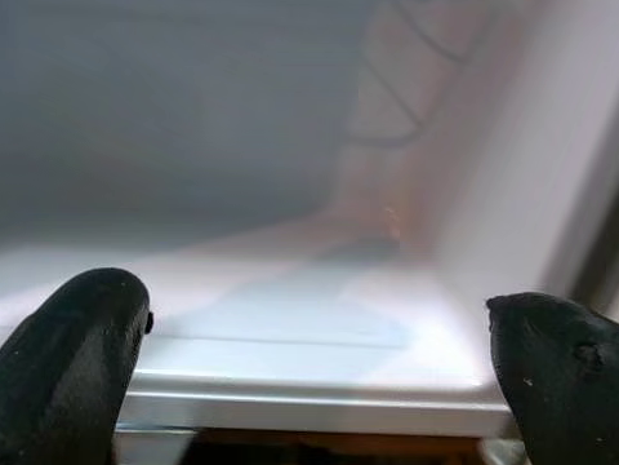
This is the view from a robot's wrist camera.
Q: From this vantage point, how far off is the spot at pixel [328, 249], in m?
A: Close to 0.380 m.
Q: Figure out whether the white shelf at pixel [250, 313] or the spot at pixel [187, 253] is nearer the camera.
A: The white shelf at pixel [250, 313] is in front.
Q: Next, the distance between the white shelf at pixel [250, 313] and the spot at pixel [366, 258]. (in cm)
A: ~10.7 cm
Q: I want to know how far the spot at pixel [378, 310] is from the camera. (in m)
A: It's roughly 0.320 m from the lens.
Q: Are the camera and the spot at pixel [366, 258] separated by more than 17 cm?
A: yes
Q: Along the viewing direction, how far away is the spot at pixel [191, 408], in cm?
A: Looks like 25.3 cm.
